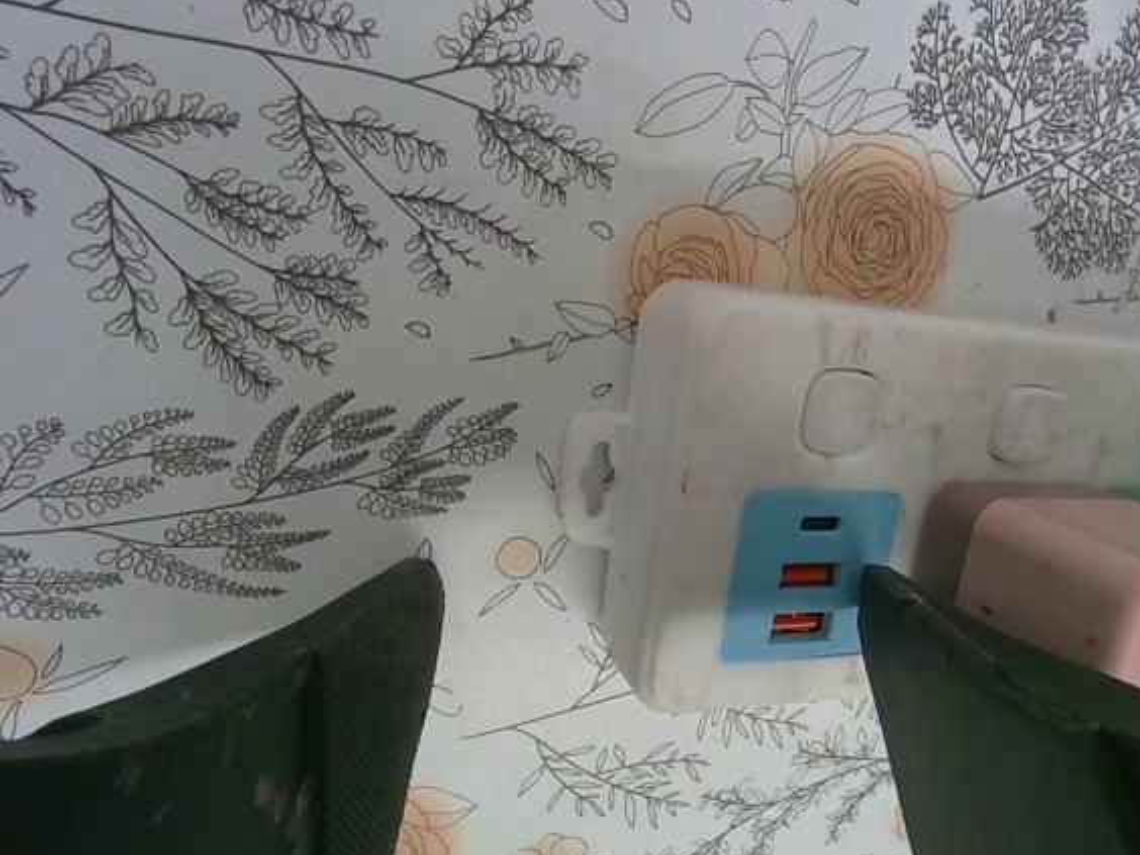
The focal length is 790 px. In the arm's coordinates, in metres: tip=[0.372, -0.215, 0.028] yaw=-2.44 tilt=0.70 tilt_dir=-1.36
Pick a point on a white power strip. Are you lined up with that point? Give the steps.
White power strip: pixel (756, 391)
Going straight down, the gripper lands at: (645, 578)
Offset right in the image ≈ 0.015 m
Offset up in the image ≈ 0.036 m
Image right, in the arm's axes = (cos(yaw), sin(yaw)) = (cos(-2.44), sin(-2.44)) = (-0.764, -0.645)
Image up, in the arm's axes = (-sin(yaw), cos(yaw)) = (0.645, -0.764)
Move = offset right × image right + offset up × image up = 0.015 × (-0.764, -0.645) + 0.036 × (0.645, -0.764) = (0.012, -0.037) m
Goal = tip + move = (0.372, -0.215) + (0.012, -0.037) = (0.384, -0.252) m
Length of the move = √(0.012² + (-0.037)²) = 0.039 m
Lined up (within 0.02 m)? 0.039 ≥ 0.02, so no
